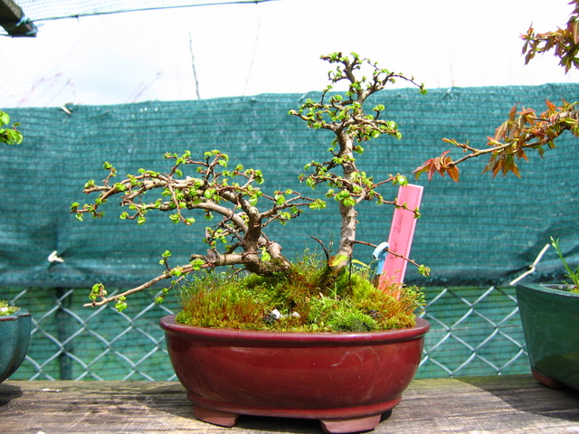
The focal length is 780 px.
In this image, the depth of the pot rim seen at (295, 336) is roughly 56.8 centimeters.
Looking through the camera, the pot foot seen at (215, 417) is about 60.1 centimeters away.
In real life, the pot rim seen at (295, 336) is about 19.0 centimeters long.
